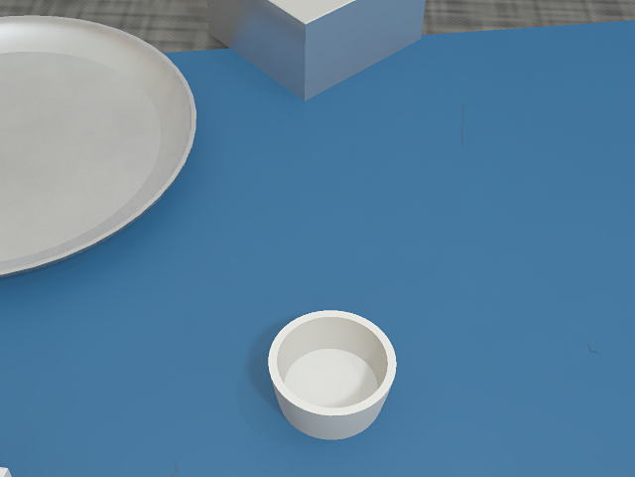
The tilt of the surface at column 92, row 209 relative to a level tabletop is 0 degrees.
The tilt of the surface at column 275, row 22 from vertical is 0 degrees.
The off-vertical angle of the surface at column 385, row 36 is 0 degrees.
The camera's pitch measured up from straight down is 44 degrees.
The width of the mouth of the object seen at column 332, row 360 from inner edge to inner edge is 3 centimetres.
